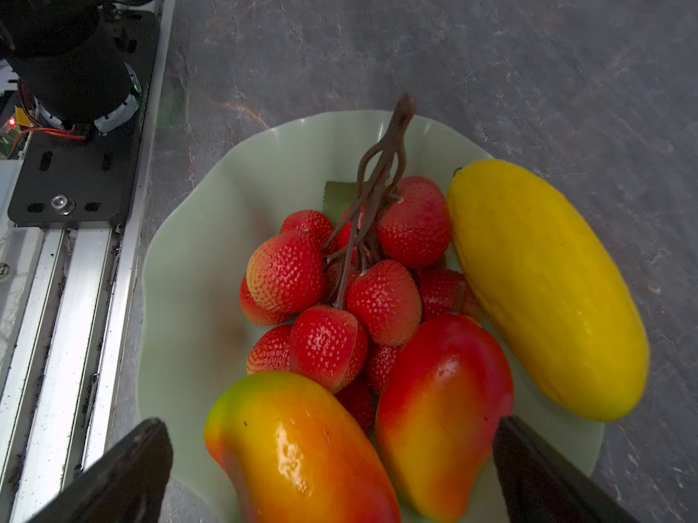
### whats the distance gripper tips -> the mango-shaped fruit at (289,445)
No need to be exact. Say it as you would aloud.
Three centimetres

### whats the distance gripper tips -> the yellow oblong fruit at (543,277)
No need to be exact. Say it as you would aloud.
Eleven centimetres

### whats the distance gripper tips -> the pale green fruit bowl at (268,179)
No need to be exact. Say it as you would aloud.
Fifteen centimetres

